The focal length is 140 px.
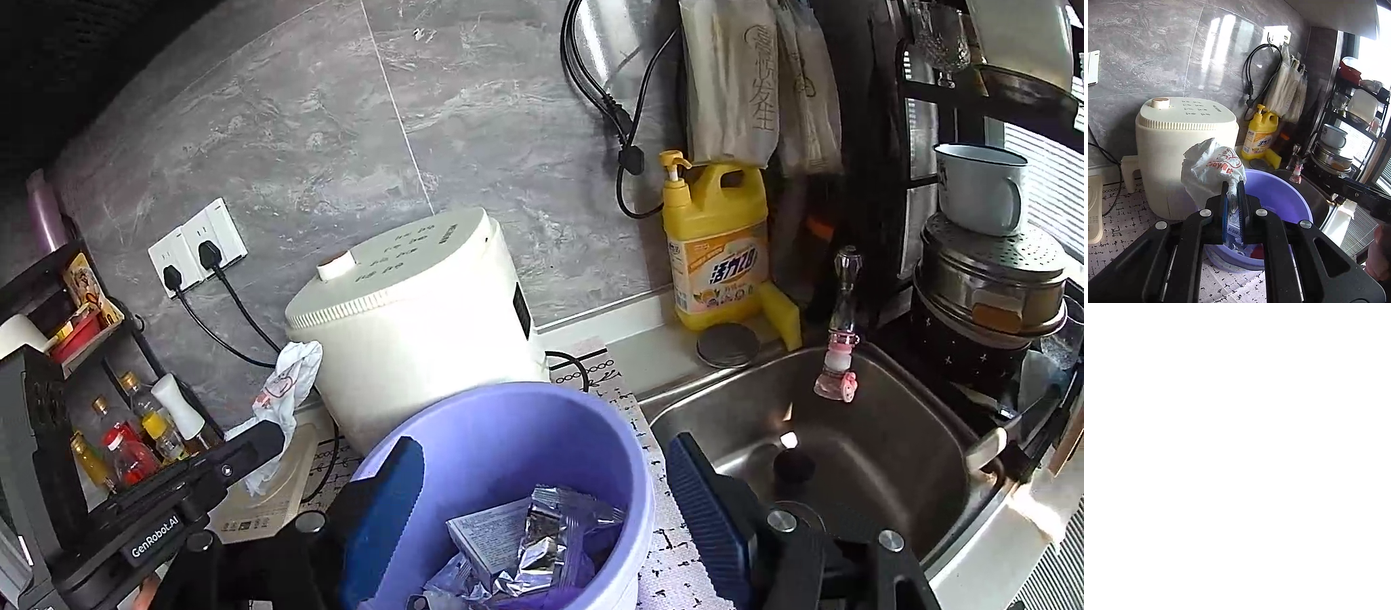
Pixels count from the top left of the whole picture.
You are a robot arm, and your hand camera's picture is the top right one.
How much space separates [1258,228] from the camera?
2.87 inches

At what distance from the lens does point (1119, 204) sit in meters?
0.272

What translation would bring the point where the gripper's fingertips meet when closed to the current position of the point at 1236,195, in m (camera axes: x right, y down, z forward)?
(0.005, 0.004, -0.014)

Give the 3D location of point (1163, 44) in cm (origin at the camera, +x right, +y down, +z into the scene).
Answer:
(-19.3, -27.9, 25.7)

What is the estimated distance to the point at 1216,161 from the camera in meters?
0.129

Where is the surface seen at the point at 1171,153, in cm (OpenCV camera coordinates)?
(-10.5, 0.4, 20.6)

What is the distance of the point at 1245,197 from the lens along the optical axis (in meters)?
0.096

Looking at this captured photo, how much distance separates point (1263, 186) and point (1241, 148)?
14.17 inches

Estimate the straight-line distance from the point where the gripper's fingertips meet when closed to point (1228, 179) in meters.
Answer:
0.013

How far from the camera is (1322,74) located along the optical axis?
1.841 feet

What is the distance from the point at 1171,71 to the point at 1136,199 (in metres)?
0.373

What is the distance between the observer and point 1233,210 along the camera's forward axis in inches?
4.35

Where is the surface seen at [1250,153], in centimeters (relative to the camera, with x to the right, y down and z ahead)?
(4.6, 0.9, 60.5)

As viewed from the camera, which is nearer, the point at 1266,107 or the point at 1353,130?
the point at 1266,107

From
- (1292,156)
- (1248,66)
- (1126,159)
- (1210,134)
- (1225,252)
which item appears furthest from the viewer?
(1292,156)

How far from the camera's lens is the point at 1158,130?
182 mm

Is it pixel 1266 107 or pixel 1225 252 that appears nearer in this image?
pixel 1225 252

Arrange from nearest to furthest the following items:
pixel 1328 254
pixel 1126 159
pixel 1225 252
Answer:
1. pixel 1328 254
2. pixel 1225 252
3. pixel 1126 159

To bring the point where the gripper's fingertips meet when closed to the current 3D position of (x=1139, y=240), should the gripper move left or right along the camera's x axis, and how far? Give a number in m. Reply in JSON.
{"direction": "left", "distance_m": 0.041}

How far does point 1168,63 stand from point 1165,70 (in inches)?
0.85

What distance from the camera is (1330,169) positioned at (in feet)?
1.772

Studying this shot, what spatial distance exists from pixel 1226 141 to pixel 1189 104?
0.426 ft

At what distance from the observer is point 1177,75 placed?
0.334 m

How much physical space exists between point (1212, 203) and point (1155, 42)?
0.398 meters

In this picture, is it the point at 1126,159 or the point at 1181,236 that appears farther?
the point at 1126,159

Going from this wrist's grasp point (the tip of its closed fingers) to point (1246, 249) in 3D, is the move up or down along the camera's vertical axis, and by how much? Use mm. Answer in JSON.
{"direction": "down", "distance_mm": 146}

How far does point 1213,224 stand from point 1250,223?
20 mm
